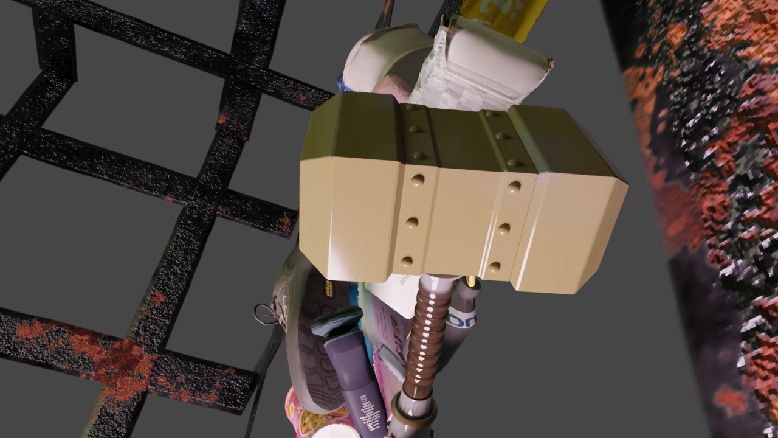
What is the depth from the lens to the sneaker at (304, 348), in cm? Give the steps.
Edge pixels: (307, 259), (300, 403)
Physical size across the line of sight ≈ 18.1 cm
Apparent size = √((307 - 300)² + (403 - 259)²) = 144 px
Focal length ≈ 560 px
Depth = focal length · physical size / apparent size = 560 · 18.1 / 144 = 70.4 cm
